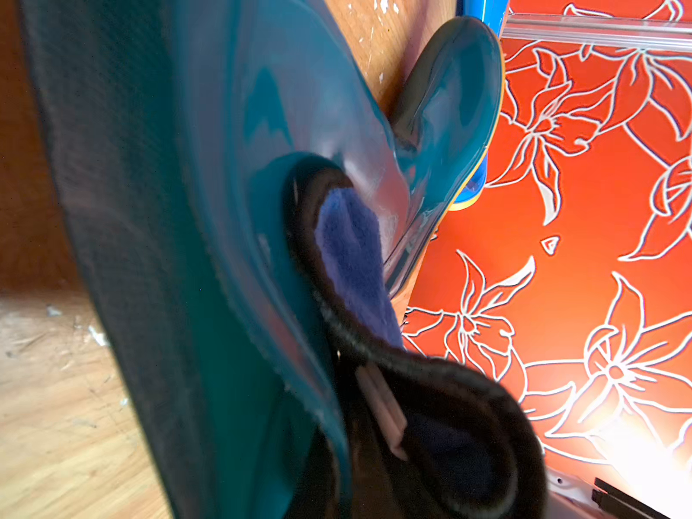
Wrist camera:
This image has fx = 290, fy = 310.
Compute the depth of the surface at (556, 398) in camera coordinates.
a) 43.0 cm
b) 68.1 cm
b)
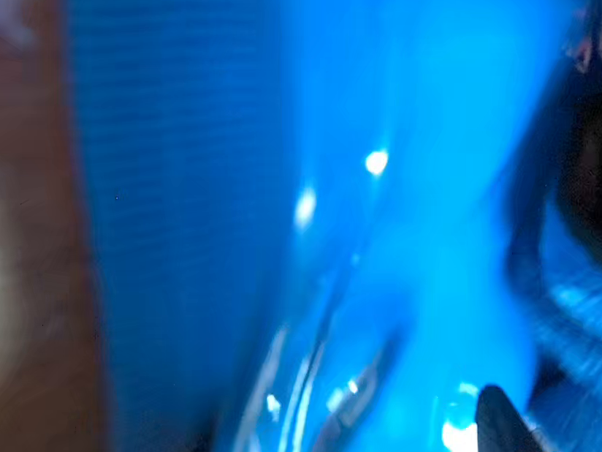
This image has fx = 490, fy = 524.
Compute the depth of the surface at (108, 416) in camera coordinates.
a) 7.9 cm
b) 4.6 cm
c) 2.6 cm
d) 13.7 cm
a)
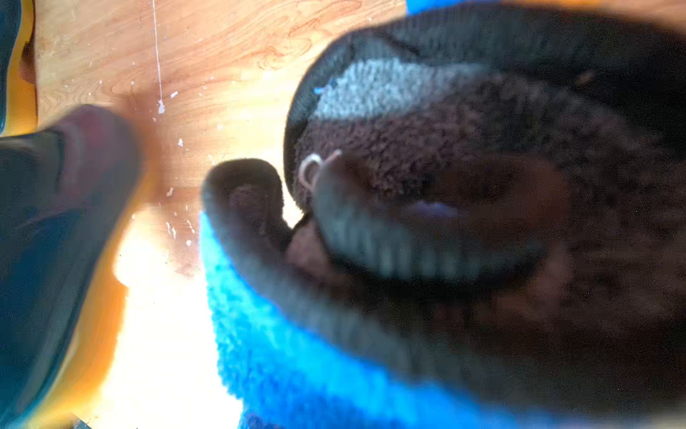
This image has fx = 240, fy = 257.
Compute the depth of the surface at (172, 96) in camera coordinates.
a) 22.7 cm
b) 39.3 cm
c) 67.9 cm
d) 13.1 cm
a)
